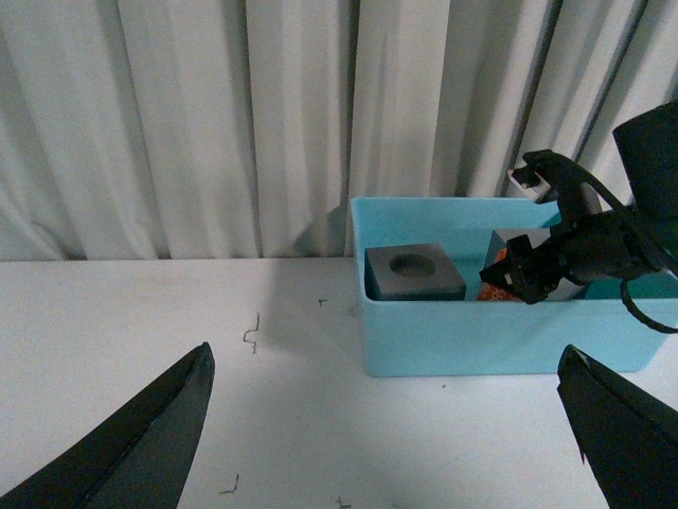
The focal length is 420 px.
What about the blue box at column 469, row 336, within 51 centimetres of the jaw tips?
Yep.

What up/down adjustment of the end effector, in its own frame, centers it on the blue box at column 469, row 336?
19.3 centimetres down.

